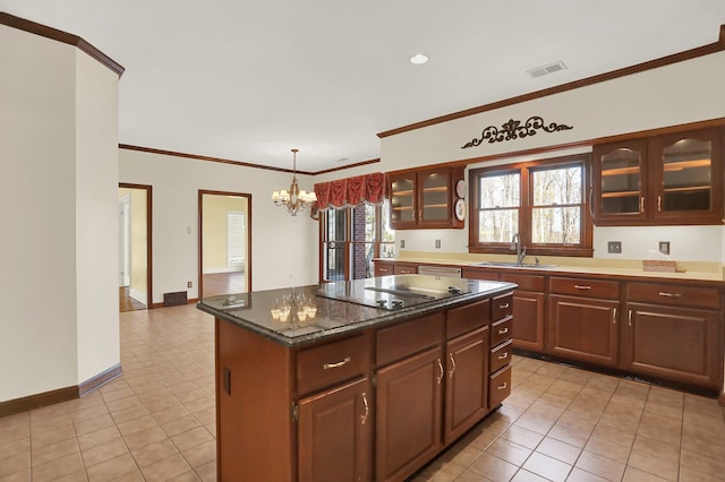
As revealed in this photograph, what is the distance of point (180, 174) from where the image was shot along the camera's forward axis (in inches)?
253

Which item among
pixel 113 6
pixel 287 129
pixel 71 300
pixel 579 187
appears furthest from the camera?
pixel 287 129

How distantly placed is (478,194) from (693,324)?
8.08 ft

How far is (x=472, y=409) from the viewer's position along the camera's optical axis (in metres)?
2.29

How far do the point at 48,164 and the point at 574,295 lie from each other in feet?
14.5

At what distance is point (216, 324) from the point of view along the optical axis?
5.85ft

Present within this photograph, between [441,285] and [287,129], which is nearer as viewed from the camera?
[441,285]

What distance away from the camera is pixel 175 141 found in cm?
568

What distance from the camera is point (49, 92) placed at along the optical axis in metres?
2.72

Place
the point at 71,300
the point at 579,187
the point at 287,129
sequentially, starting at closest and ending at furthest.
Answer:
the point at 71,300 < the point at 579,187 < the point at 287,129

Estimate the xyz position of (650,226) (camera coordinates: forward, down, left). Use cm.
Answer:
(342, -13, -263)

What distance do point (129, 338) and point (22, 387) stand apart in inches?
73.5

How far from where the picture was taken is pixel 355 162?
719 centimetres

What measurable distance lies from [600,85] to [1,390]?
5.33 meters

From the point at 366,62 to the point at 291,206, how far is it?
11.8 ft

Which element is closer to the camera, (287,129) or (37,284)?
(37,284)

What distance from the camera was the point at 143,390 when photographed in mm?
3020

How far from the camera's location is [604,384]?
10.3ft

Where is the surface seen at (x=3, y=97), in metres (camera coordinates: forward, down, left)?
(2.57, -0.98, 2.46)

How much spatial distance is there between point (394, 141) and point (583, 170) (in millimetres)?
2332

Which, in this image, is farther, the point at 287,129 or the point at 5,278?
the point at 287,129

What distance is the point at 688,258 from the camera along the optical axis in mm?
3281

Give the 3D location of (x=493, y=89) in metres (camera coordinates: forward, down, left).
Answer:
(3.71, -1.50, -1.29)
